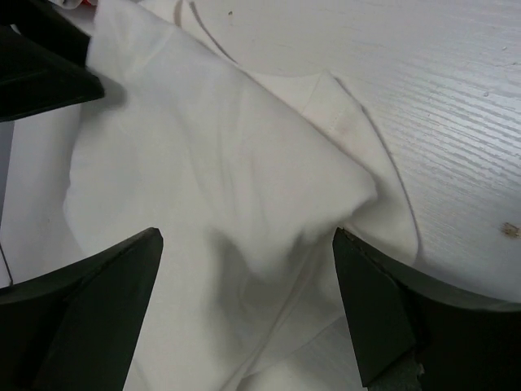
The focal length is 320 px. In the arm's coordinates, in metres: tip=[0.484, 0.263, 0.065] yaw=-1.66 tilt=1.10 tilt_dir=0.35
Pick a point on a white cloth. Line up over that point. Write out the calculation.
White cloth: at (212, 163)
Going straight down, the gripper lands at: (284, 233)
Offset right in the picture ≈ -0.055 m
Offset up in the picture ≈ 0.043 m
Picture right, in the arm's axes = (cos(yaw), sin(yaw)) = (cos(-1.66), sin(-1.66)) = (-0.089, -0.996)
Picture up, in the arm's axes = (-sin(yaw), cos(yaw)) = (0.996, -0.089)
Move = offset right × picture right + offset up × picture up = -0.055 × (-0.089, -0.996) + 0.043 × (0.996, -0.089) = (0.048, 0.051) m
New position = tip + move = (0.484, 0.263) + (0.048, 0.051) = (0.532, 0.314) m
Distance to move = √(0.048² + 0.051²) = 0.070 m
Lined up before moving (within 0.02 m)? 0.070 ≥ 0.02, so no
